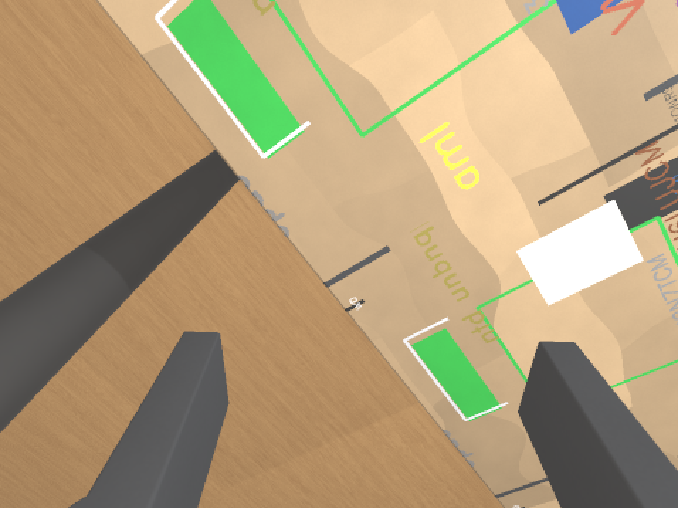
**Question:** What is the distance between the camera and point column 380, row 315? Measure in inches.
**Answer:** 12.0

**Question:** Determine whether point column 382, row 122 is positioned farther from the camera than point column 241, row 197. Write 1 for yes and 0 for no.
**Answer:** 0

**Question:** Report the point-to-point distance between point column 380, row 315 and point column 382, row 122. Measure in inches.
**Answer:** 5.1

